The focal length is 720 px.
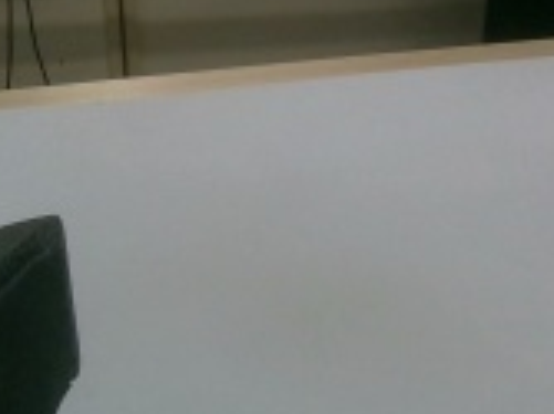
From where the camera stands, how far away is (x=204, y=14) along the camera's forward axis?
1.589m

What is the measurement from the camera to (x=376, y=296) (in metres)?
0.271

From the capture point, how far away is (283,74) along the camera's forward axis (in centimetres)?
55.2

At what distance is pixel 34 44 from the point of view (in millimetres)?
1463

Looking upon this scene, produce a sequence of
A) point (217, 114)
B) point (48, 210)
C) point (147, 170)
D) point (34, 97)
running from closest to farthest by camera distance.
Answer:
point (48, 210) < point (147, 170) < point (217, 114) < point (34, 97)

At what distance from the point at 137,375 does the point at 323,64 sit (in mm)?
388

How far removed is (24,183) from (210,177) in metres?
0.084

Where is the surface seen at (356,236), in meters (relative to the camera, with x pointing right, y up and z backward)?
(0.035, -0.013, -0.308)

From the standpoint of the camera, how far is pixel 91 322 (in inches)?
10.03

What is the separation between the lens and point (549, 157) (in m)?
0.384

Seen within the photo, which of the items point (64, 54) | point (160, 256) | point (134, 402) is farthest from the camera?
point (64, 54)

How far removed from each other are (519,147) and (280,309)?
20.0 cm

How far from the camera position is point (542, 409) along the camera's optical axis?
221mm

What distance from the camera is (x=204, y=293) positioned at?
0.271 metres

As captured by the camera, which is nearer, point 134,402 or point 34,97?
point 134,402

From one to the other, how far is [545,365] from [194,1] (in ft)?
4.736

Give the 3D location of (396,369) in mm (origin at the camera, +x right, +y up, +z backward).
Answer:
(40, -54, -236)

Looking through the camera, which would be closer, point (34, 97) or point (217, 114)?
point (217, 114)

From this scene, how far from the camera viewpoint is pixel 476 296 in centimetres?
27.2

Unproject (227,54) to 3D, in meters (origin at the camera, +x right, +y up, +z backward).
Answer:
(-0.111, 0.350, -1.661)

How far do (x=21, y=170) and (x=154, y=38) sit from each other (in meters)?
1.275

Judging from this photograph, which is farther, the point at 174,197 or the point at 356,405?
the point at 174,197
